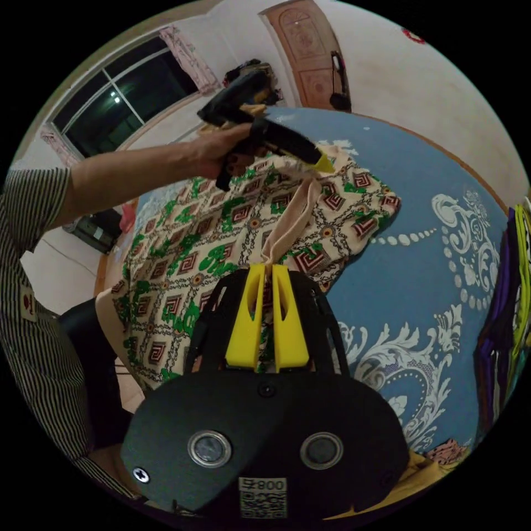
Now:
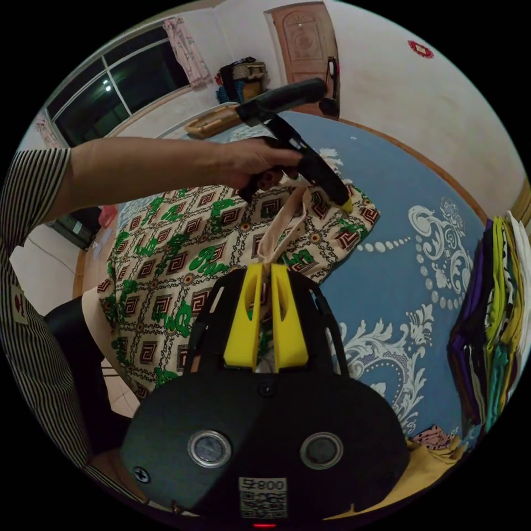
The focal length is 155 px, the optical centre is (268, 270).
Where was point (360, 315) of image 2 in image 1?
[383, 317]
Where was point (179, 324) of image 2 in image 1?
[187, 326]
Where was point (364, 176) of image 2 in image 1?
[381, 165]
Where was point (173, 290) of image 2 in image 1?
[183, 290]
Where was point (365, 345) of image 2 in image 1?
[387, 353]
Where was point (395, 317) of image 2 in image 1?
[422, 321]
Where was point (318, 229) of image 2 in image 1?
[330, 222]
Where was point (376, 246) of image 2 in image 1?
[400, 239]
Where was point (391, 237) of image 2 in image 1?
[415, 228]
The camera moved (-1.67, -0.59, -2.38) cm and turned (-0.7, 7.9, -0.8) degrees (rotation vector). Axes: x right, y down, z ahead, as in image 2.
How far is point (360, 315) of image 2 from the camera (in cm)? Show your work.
Same point in image 1: (383, 317)
Lens distortion: too large to triangulate
Depth by eye ≈ 21.5 cm
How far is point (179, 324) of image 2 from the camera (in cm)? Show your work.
Same point in image 1: (187, 326)
Lens distortion: too large to triangulate
Depth by eye ≈ 25.2 cm
